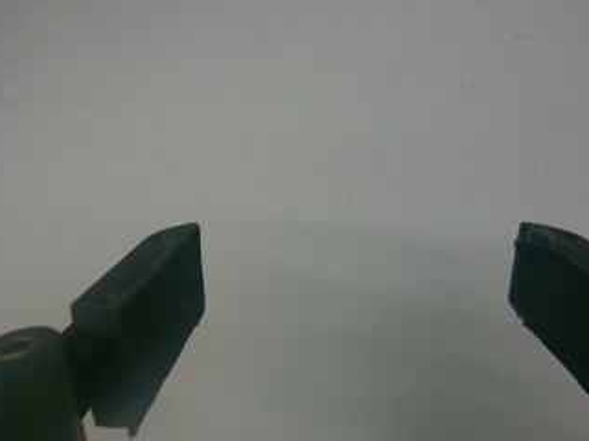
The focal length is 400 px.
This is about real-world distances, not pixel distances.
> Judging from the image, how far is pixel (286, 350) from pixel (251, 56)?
0.207 m
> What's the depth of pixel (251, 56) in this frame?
0.281 m
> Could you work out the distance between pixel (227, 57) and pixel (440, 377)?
0.248 m
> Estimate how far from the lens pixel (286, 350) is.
0.162 m
